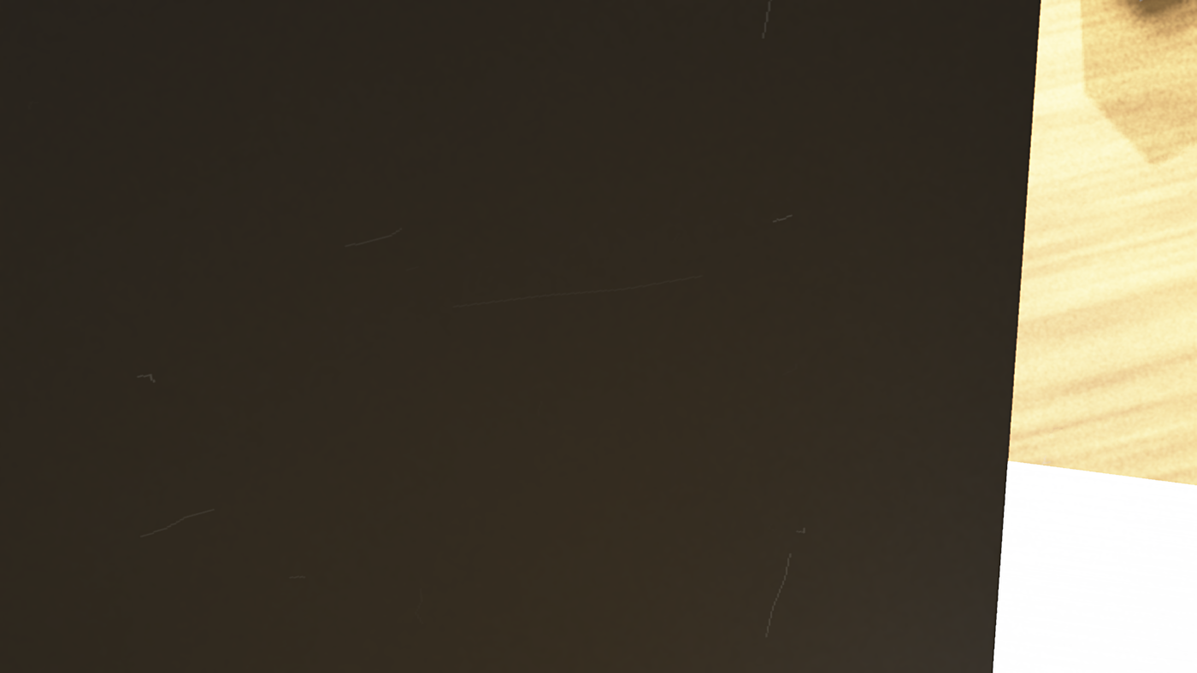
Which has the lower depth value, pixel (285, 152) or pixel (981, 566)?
pixel (285, 152)

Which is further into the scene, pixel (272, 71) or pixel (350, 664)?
pixel (350, 664)

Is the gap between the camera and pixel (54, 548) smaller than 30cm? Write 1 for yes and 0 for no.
0

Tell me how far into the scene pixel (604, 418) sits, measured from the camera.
65.8cm

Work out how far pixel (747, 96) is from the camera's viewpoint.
60.8cm

